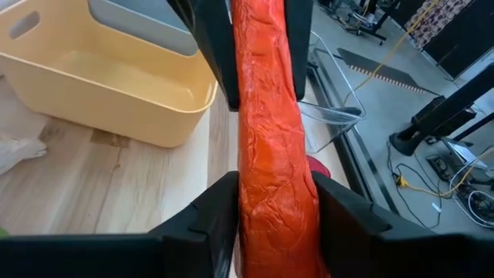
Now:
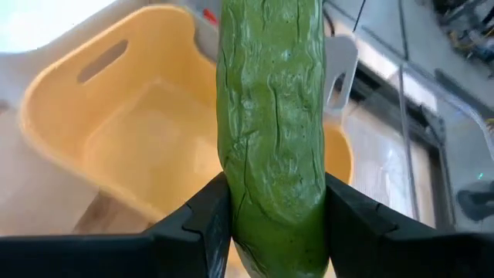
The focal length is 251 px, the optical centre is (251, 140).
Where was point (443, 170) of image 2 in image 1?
[319, 83]
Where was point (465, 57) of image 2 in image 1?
[357, 33]
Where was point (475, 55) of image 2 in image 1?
[363, 30]
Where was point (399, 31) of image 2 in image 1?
hidden
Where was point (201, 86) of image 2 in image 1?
[108, 49]
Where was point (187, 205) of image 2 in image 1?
on the gripper
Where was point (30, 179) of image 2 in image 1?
out of view
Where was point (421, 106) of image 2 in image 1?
hidden
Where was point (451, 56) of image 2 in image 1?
[346, 35]
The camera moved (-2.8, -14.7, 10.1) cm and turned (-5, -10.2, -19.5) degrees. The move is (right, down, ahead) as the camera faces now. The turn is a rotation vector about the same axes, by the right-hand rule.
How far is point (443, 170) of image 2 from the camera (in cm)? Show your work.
Same point in image 1: (319, 83)
Lens distortion: small
Without the rotation = (319, 83) rotated by (5, 10.2, 19.5) degrees = (392, 91)
Parallax in y = 91 - 170 = -79 px
Pixels from centre = 91 - 140 = -49 px
Depth = (focal length * move down - pixels from centre * move ahead) / parallax = (251 * (-14.7) - (-49) * 10.1) / (-79) = (-3689.7 - (-494.9)) / (-79) = -3194.8 / (-79) = 40.4 cm
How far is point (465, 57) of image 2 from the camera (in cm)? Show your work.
Same point in image 1: (357, 33)
Lens distortion: small
Without the rotation = (357, 33) rotated by (5, 10.2, 19.5) degrees = (459, 49)
Parallax in y = 49 - 57 = -8 px, too small to triangulate
Estimated depth ~ 395.3 cm
